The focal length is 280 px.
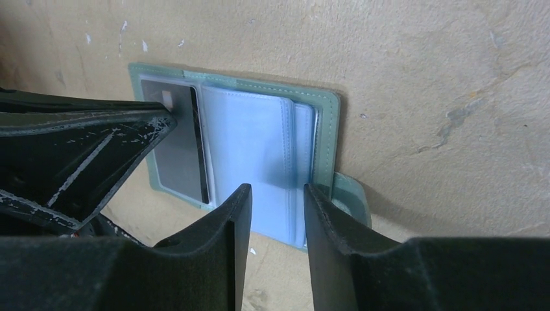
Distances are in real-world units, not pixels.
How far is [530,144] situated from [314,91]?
8.4 cm

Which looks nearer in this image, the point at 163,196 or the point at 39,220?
the point at 39,220

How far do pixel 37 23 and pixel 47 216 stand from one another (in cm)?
21.7

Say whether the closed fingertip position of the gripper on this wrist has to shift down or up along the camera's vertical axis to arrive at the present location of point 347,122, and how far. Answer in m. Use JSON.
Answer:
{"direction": "up", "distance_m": 0.033}

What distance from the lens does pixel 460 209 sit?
120 mm

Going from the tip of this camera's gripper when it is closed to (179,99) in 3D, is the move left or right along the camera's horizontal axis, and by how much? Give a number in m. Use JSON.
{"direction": "left", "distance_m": 0.063}

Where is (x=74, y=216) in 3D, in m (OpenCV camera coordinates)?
(-0.112, 0.030, 0.152)

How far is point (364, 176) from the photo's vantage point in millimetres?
139

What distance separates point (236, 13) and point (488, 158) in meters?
0.13

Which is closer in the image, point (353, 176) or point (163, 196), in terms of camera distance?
point (353, 176)

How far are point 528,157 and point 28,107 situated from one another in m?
0.22

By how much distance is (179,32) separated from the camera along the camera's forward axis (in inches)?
6.53

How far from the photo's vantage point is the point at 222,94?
0.518 ft

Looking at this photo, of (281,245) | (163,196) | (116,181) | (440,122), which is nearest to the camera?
(440,122)

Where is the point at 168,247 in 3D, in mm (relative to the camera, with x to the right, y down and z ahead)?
(-28, 22, 71)

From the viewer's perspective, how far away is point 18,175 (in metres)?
0.14

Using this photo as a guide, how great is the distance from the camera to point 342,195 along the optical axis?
14.6cm

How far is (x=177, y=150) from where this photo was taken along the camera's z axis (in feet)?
0.66

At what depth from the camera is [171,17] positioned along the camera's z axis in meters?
0.16

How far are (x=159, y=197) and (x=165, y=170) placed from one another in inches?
2.20

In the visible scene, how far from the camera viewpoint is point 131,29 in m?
0.19

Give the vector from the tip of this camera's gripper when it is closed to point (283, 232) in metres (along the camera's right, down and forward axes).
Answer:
(0.003, 0.030, 0.026)

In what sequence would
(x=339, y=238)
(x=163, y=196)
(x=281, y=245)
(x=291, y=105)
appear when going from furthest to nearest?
(x=163, y=196)
(x=281, y=245)
(x=291, y=105)
(x=339, y=238)

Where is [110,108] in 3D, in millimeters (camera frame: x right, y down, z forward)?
(-96, -29, 157)

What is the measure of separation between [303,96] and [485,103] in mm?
73

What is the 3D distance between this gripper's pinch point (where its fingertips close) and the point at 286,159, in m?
0.02

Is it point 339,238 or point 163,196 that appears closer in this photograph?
point 339,238
